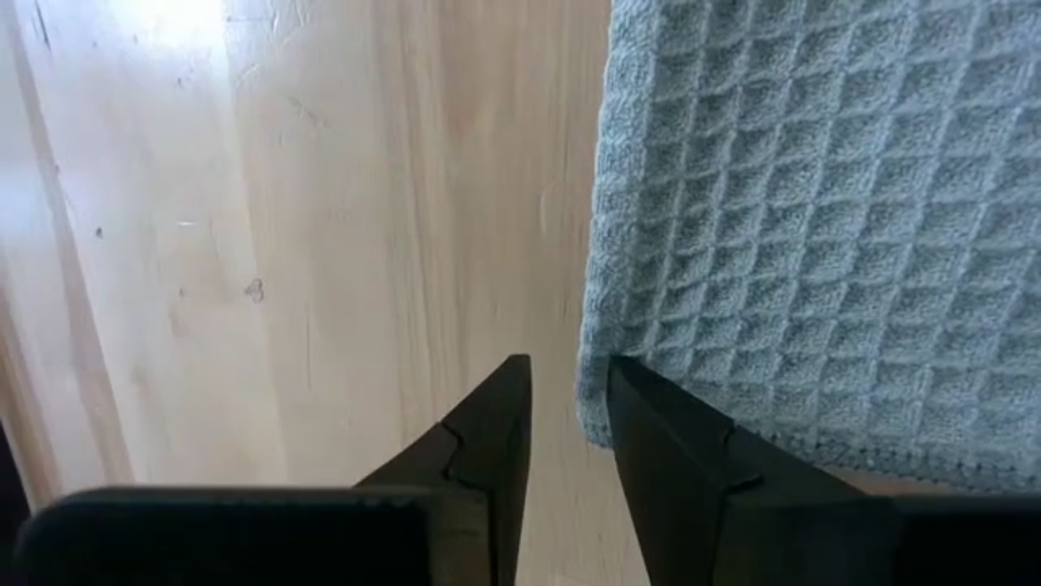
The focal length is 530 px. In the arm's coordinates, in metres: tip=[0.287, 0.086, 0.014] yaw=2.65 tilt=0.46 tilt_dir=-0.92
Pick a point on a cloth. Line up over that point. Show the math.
Cloth: at (815, 269)
Going straight down, the gripper lands at: (585, 379)
Error right in the picture ~ 0.044 m
Error up in the picture ~ 0.027 m
Picture right, in the arm's axes = (cos(yaw), sin(yaw)) = (cos(2.65), sin(2.65)) = (-0.882, 0.472)
Picture up, in the arm's axes = (-sin(yaw), cos(yaw)) = (-0.472, -0.882)
Move = error right * picture right + error up * picture up = 0.044 * (-0.882, 0.472) + 0.027 * (-0.472, -0.882) = (-0.052, -0.003) m
Target = tip + move = (0.287, 0.086) + (-0.052, -0.003) = (0.235, 0.083) m
Length of the move = sqrt((-0.052)**2 + (-0.003)**2) = 0.052 m
Lined up before the move (within 0.02 m)? 0.052 >= 0.02, so no
